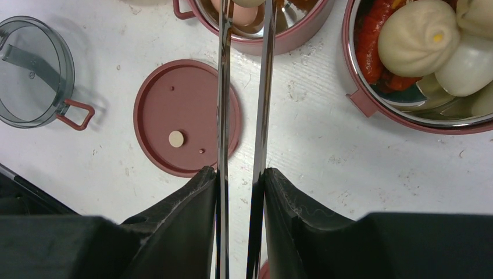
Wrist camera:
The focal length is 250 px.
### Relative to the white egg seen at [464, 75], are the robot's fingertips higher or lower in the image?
lower

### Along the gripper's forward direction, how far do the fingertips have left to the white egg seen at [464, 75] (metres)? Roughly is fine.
about 0.09 m

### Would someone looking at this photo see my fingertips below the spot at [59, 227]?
no

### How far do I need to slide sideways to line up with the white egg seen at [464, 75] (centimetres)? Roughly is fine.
right 18 cm

